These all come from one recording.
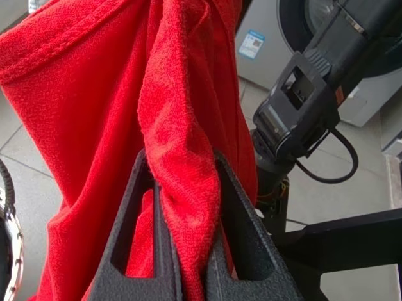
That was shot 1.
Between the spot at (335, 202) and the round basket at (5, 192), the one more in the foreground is the round basket at (5, 192).
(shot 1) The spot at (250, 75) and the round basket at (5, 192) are 122.0 centimetres apart.
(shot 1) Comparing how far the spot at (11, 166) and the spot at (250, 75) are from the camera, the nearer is the spot at (11, 166).
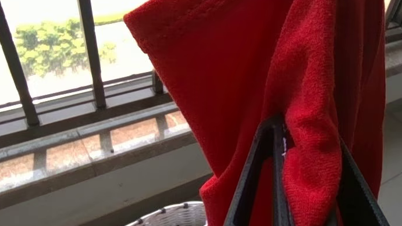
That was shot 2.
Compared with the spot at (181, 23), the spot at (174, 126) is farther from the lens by 75.6 centimetres.
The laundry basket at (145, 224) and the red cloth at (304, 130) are 58.5 centimetres apart.
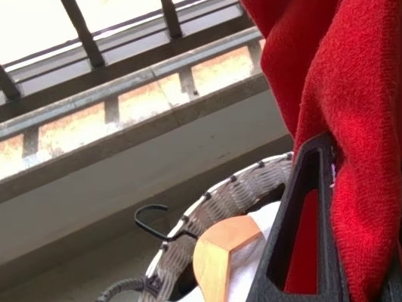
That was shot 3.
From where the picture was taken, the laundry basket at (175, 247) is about 60.9 centimetres away.
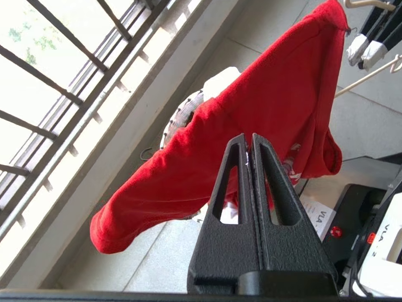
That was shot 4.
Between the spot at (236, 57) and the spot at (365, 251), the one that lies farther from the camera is the spot at (236, 57).
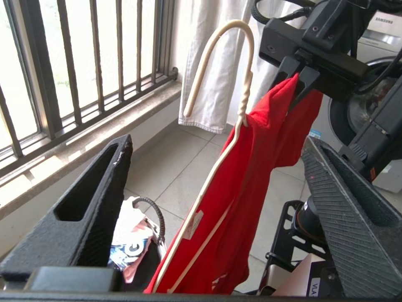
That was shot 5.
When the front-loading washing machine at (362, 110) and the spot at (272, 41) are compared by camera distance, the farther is the front-loading washing machine at (362, 110).
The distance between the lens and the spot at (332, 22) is 25.8 centimetres.
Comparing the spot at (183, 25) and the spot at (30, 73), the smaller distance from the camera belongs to the spot at (30, 73).
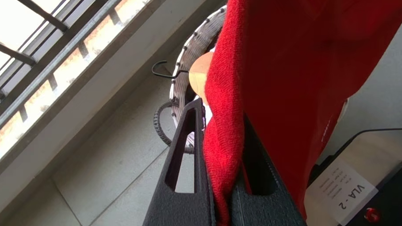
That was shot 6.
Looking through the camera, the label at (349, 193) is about 58.8 centimetres away.
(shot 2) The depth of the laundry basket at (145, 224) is 63.2 centimetres.
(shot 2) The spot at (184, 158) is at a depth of 93.8 centimetres.
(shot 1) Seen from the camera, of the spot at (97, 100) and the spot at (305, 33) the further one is the spot at (305, 33).
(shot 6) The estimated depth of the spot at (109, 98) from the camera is 96.6 centimetres.
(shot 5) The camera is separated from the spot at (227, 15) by 86.2 centimetres.
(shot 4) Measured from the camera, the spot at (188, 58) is 105.4 centimetres away.
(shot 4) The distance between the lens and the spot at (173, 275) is 97.3 centimetres.
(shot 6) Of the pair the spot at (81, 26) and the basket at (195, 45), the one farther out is the spot at (81, 26).
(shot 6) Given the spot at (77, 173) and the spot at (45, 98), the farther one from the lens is the spot at (77, 173).
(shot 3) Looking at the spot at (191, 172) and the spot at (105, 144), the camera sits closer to the spot at (105, 144).
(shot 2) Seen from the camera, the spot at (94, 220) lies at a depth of 92.4 centimetres.
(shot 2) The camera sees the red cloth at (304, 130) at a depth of 8.8 centimetres.
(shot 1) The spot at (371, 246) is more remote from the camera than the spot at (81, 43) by 13.8 centimetres.
